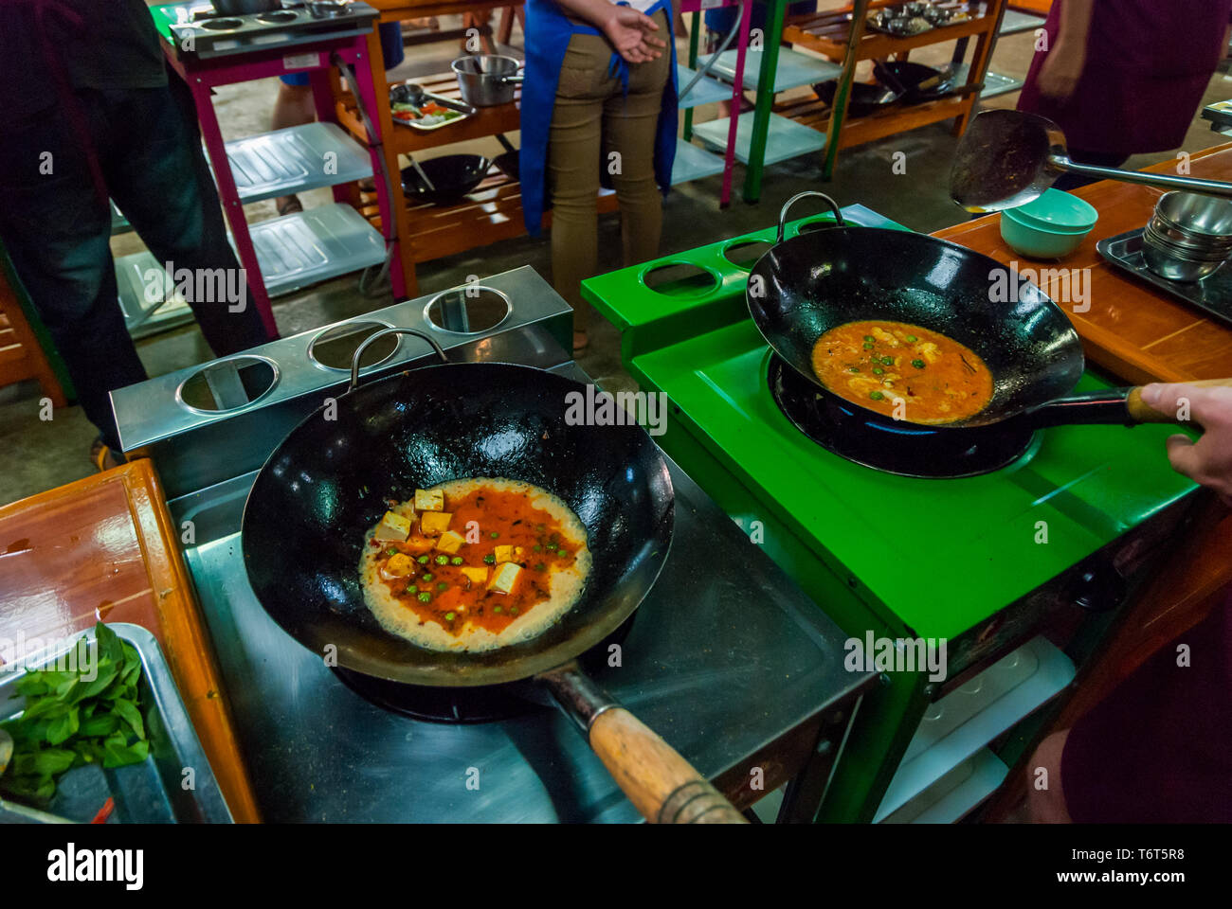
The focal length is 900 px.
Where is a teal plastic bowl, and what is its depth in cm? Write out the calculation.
Pixel: (1048, 225)
Edge pixels: (1002, 236), (1097, 214)
Size in the image = sqrt((1097 - 1002)^2 + (236 - 214)^2) = 98 px
Actual size: about 12.2 cm
Depth = focal length * actual size / size in the image = 900 * 12.2 / 98 = 112.0 cm
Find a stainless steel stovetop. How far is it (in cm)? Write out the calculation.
Pixel: (522, 761)
Edge pixels: (128, 447), (837, 743)
Size in the image = sqrt((837 - 128)^2 + (743 - 447)^2) = 768 px
Actual size: about 61.9 cm
Depth = focal length * actual size / size in the image = 900 * 61.9 / 768 = 72.5 cm
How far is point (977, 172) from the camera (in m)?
1.016
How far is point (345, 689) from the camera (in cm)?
70.8
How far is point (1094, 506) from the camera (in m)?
0.812
